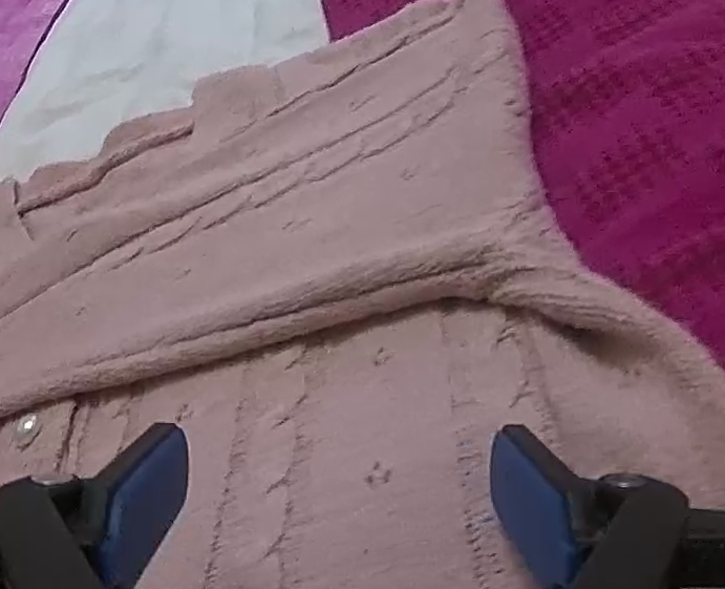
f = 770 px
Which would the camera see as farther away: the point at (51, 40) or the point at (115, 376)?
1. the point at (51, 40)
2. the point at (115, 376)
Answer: 1. the point at (51, 40)
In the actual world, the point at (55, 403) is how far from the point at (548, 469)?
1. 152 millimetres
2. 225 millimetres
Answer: 2. 225 millimetres
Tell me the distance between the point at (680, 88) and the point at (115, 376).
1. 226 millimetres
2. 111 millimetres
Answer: 1. 226 millimetres
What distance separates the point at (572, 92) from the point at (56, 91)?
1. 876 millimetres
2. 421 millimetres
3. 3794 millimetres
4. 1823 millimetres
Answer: 2. 421 millimetres
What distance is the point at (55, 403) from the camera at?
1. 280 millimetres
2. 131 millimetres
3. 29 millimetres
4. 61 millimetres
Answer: 1. 280 millimetres
